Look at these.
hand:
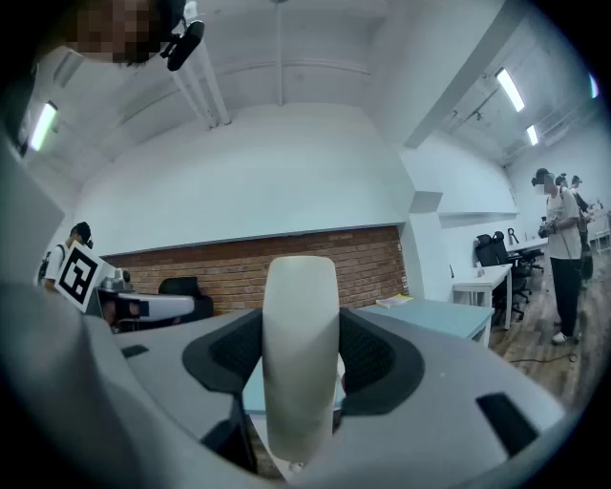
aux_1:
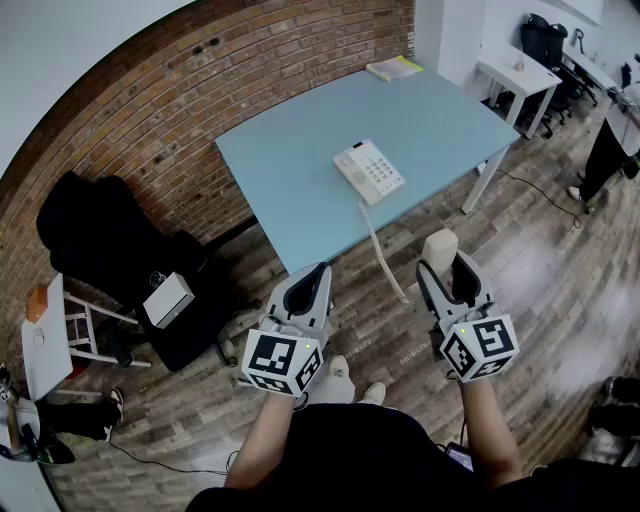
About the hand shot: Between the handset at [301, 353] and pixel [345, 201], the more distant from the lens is pixel [345, 201].
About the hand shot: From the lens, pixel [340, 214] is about 110.4 cm away.
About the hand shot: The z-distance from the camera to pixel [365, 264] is 117.6 cm.
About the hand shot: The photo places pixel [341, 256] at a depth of 117.8 cm.
